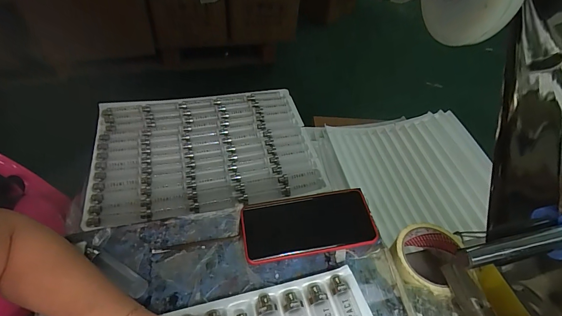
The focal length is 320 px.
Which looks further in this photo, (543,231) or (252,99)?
(252,99)

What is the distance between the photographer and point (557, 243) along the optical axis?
0.227 m

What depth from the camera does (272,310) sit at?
329mm

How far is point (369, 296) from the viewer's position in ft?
1.169

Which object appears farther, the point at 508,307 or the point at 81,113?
the point at 81,113

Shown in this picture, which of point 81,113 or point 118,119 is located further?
point 81,113

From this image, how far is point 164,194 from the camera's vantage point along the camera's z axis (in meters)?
0.624

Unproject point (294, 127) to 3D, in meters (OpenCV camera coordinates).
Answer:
(0.032, -0.073, 0.771)

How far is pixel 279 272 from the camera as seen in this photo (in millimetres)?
376

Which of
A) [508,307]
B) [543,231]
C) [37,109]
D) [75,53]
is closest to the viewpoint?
[543,231]

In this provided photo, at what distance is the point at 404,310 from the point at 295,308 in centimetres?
11.8

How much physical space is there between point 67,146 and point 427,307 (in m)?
2.037

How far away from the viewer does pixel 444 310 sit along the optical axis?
36.5 cm

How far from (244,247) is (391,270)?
0.571 feet

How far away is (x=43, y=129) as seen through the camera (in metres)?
1.810

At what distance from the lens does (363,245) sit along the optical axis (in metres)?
0.394

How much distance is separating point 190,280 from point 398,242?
0.860ft

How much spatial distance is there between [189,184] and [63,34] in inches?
53.15

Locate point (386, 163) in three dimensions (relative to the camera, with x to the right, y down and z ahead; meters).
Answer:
(0.313, 0.017, 0.959)

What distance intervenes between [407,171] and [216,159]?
578 millimetres

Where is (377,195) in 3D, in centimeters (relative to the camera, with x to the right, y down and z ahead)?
(28.3, 11.1, 94.8)

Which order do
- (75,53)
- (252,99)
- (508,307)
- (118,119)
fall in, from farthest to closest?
(75,53), (252,99), (118,119), (508,307)

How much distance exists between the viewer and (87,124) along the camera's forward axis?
1815 millimetres
